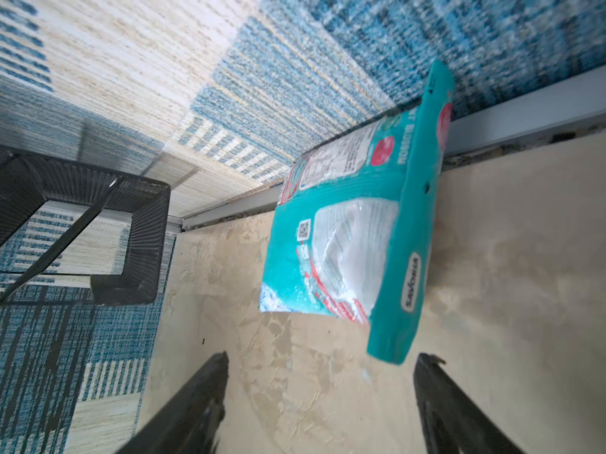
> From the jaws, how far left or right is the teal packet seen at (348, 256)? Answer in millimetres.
13 millimetres to the right
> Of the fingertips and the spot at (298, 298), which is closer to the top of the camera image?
the spot at (298, 298)
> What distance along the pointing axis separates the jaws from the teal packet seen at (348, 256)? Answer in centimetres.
4.8 centimetres
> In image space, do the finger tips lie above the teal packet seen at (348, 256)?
no
